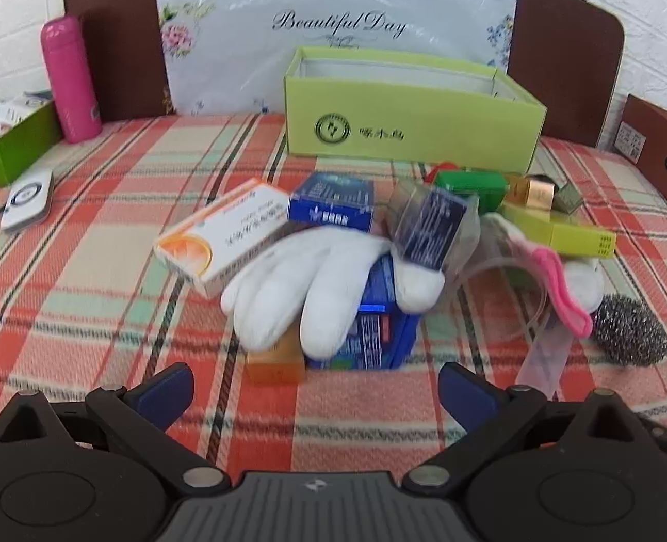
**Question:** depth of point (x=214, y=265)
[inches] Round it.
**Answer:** 10 in

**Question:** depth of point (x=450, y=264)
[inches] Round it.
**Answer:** 8 in

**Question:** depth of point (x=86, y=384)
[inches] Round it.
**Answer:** 8 in

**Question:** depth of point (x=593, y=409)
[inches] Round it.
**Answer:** 3 in

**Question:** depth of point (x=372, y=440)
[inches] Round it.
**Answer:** 7 in

